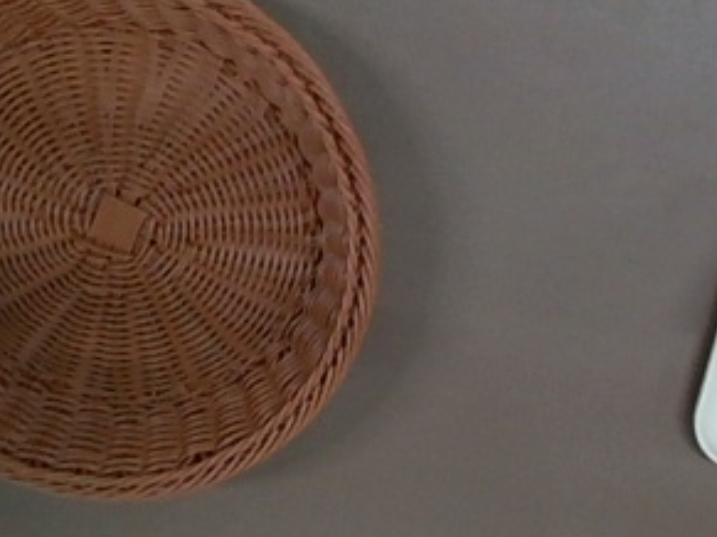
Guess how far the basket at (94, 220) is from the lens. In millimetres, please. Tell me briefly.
Looking through the camera, the basket at (94, 220) is about 556 millimeters away.
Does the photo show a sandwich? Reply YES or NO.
NO.
